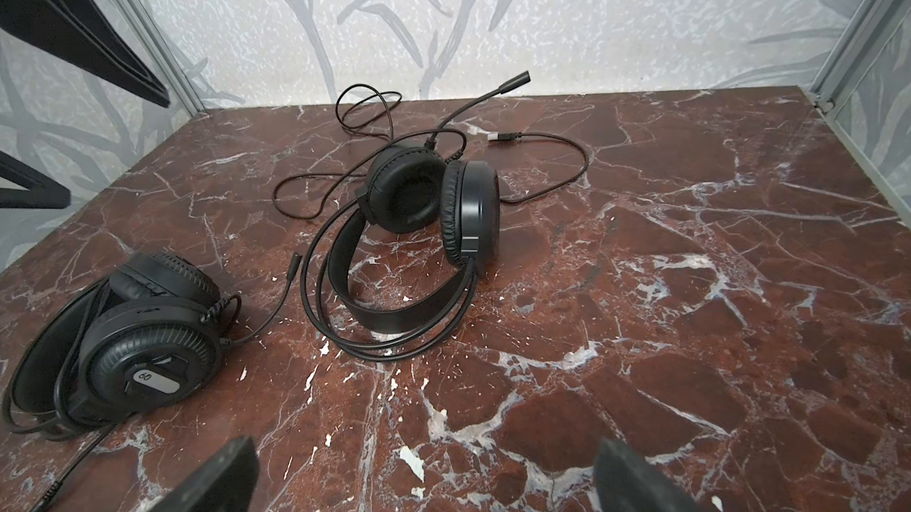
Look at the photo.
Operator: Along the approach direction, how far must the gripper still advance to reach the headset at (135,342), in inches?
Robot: 6.3 inches
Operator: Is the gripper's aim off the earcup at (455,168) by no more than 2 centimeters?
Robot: nope
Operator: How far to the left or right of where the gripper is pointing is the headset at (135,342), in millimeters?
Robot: left: 226 millimeters
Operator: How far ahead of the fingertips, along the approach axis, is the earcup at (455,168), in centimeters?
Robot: 26.6 centimeters
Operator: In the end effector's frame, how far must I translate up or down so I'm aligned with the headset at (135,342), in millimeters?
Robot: down: 95 millimeters
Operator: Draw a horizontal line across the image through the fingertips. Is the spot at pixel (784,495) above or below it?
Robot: below
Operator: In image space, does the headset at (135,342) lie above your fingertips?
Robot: yep
